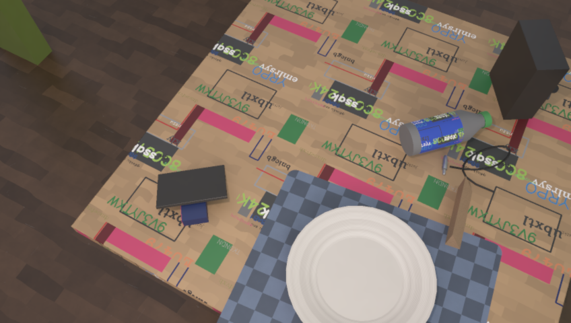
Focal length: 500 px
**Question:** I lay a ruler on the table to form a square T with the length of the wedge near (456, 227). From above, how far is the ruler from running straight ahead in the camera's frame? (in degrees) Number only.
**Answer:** 69

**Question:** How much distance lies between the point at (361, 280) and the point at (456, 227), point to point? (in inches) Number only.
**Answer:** 7

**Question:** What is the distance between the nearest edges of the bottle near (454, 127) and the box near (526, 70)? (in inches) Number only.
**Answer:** 2

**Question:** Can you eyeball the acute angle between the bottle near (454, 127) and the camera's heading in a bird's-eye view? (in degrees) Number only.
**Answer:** 74

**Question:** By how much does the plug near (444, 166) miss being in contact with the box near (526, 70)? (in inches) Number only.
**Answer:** 6

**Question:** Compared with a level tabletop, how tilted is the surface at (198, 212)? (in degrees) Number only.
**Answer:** 0

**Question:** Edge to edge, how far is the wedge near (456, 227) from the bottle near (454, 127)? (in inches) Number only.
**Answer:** 3

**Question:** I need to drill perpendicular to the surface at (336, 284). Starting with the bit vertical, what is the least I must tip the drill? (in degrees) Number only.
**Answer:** 0

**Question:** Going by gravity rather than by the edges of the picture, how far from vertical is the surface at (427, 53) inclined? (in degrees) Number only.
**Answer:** 90

